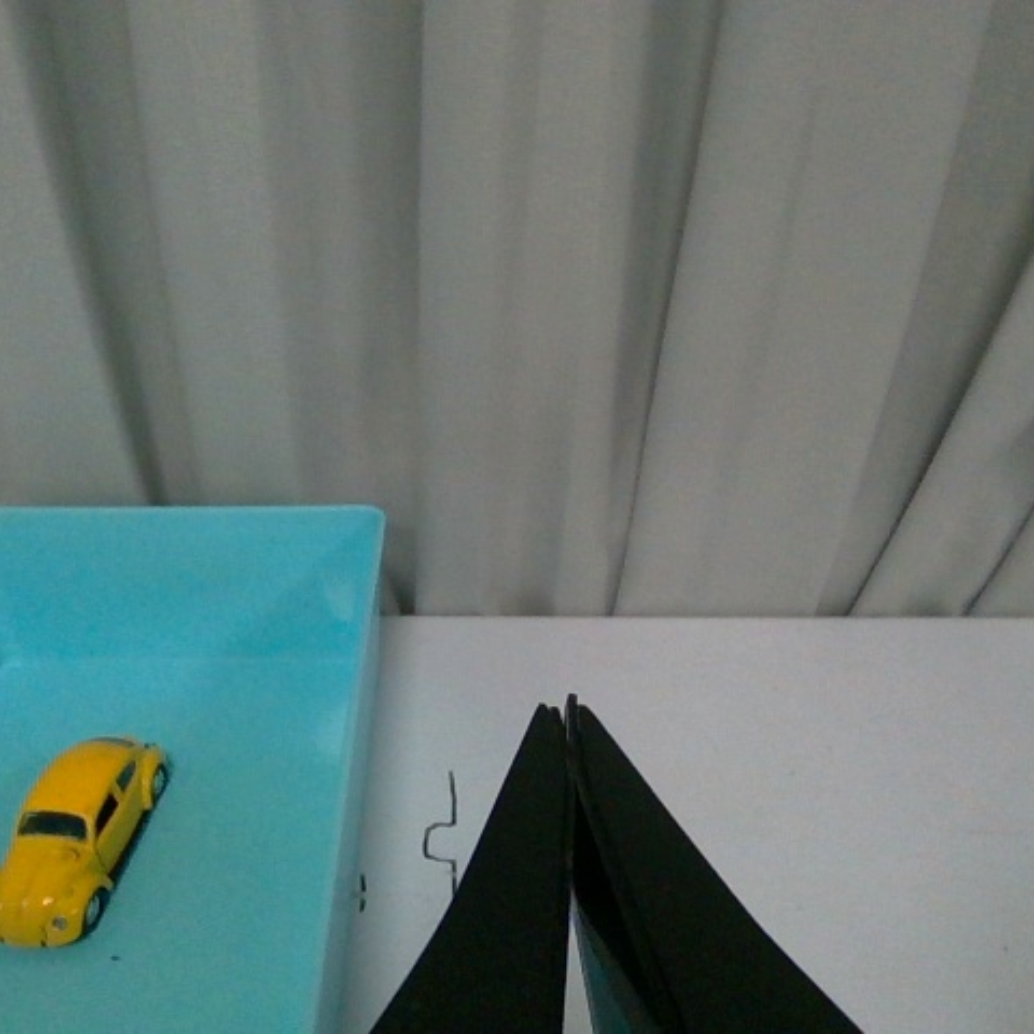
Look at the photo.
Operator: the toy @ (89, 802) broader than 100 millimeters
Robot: No.
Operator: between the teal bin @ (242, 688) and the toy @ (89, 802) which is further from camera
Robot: teal bin
